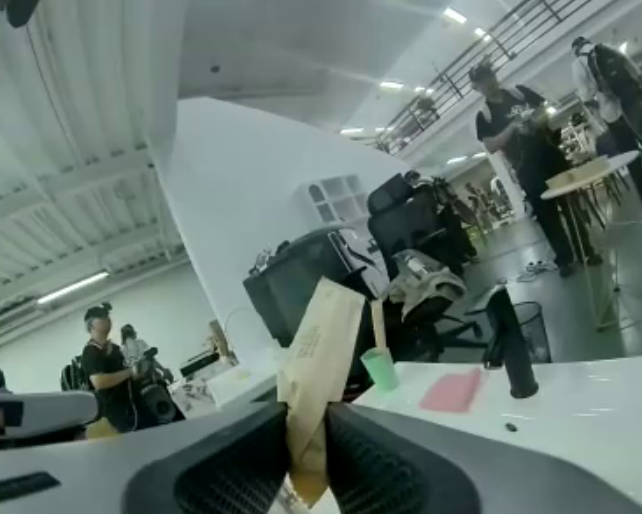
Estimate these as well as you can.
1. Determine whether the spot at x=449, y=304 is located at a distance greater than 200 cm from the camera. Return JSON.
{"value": false}
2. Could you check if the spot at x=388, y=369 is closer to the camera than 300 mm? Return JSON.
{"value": false}
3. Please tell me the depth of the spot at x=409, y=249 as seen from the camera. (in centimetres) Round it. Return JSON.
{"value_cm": 161}
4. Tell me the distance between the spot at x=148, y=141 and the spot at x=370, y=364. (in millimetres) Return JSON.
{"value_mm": 2448}
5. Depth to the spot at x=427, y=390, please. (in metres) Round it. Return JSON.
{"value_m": 0.50}
